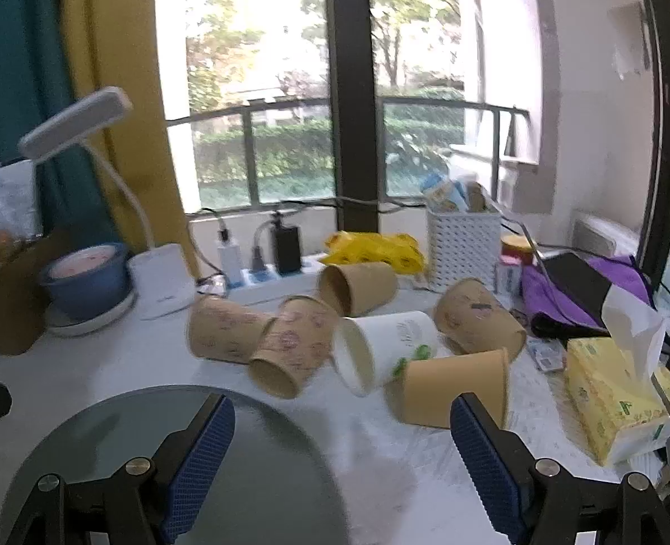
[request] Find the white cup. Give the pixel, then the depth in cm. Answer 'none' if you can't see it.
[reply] (383, 347), 27 centimetres
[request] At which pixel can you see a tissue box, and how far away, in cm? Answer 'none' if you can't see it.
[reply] (621, 396), 18 centimetres
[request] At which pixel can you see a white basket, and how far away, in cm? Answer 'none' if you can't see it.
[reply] (461, 250), 44 centimetres
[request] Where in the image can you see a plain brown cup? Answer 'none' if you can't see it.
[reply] (451, 387)
